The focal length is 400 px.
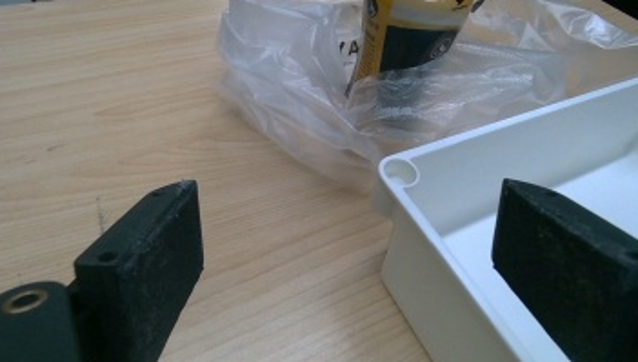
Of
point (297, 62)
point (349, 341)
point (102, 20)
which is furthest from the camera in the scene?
point (102, 20)

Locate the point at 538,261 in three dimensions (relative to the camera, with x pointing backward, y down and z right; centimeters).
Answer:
(-8.3, 1.7, 4.6)

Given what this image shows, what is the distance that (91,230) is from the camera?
0.754 feet

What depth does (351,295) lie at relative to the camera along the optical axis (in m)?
0.225

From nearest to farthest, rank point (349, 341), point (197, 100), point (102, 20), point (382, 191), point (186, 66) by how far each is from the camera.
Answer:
point (382, 191)
point (349, 341)
point (197, 100)
point (186, 66)
point (102, 20)

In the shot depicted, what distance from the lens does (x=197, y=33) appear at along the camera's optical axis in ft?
1.227

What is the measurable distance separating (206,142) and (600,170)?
308 mm

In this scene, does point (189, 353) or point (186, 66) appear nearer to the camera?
point (189, 353)

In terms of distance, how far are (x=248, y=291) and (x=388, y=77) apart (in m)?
0.140

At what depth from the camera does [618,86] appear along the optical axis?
0.828 feet

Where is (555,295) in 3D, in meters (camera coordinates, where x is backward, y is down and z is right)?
(-0.079, 0.023, 0.047)

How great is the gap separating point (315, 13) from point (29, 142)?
0.214m

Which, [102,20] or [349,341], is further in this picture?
[102,20]

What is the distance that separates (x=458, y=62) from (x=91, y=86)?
275 millimetres

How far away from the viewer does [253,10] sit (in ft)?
0.766

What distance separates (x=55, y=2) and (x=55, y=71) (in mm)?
116

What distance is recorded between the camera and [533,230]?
84mm

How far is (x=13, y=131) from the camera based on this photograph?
10.62 inches

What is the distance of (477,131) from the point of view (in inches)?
8.12

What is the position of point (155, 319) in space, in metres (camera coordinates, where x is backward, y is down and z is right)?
(-0.073, 0.026, -0.031)

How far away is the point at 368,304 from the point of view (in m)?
0.223

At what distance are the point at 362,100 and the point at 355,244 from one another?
3.54 inches

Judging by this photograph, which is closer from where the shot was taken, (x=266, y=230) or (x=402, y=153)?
(x=402, y=153)
